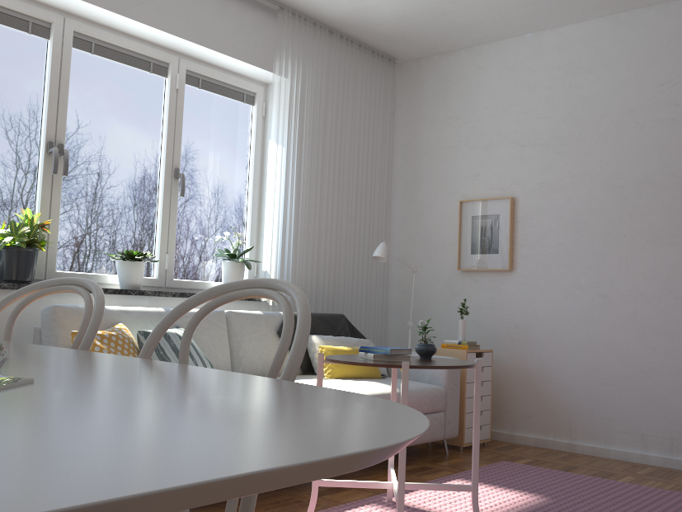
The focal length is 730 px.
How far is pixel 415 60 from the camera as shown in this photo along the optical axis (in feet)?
19.3

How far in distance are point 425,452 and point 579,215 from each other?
6.12 ft

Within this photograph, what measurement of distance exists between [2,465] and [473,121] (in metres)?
5.30

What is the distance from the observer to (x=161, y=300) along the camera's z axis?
426cm

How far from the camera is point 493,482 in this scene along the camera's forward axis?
3.74 meters

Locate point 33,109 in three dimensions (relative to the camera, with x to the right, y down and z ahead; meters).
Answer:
(-1.65, -0.79, 3.98)

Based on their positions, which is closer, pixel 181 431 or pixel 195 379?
pixel 181 431

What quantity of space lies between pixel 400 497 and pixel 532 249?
2814 mm

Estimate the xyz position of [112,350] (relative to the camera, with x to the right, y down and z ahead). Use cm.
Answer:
(-100, 42, 326)

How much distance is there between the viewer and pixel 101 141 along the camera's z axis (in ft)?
14.0

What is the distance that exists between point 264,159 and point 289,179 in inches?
13.4

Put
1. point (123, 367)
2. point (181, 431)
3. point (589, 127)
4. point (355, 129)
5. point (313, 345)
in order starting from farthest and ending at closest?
point (355, 129), point (589, 127), point (313, 345), point (123, 367), point (181, 431)

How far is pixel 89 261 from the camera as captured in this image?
4210 mm

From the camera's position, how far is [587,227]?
4.81 m

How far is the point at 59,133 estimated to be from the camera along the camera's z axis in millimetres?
4048

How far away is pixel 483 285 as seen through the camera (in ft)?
17.4

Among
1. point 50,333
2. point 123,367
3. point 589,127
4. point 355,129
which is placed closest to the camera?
point 123,367

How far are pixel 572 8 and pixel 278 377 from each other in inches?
120

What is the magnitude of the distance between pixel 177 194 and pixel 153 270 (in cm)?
50

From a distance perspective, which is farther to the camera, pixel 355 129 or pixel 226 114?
pixel 355 129

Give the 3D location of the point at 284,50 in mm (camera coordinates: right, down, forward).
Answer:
(-374, -1376, 4914)

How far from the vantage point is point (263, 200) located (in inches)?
202

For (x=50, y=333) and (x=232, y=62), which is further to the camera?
(x=232, y=62)
